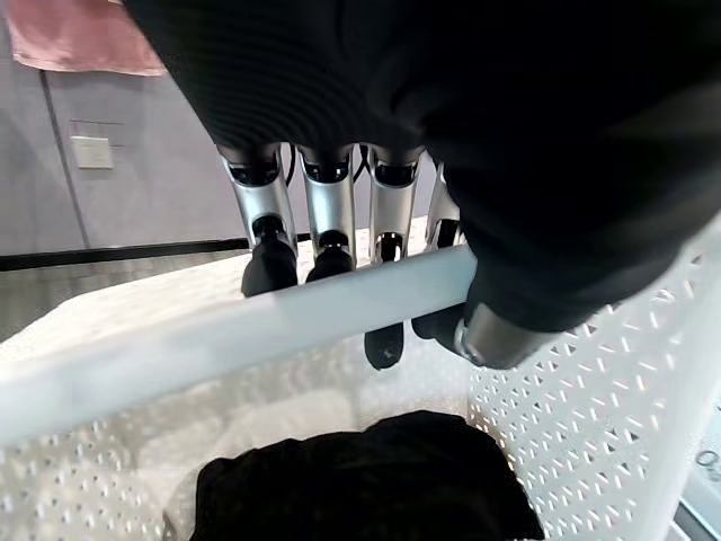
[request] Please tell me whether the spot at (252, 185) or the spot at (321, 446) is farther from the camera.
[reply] The spot at (321, 446), by depth.
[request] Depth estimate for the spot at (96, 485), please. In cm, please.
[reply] Around 19.5 cm.
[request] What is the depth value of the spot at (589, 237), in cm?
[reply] Approximately 5.2 cm.
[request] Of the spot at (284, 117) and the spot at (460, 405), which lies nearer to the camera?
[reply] That's the spot at (284, 117).
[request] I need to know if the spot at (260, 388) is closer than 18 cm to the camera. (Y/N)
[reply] N
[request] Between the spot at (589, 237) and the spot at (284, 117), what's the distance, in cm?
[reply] I'd say 6.1 cm.
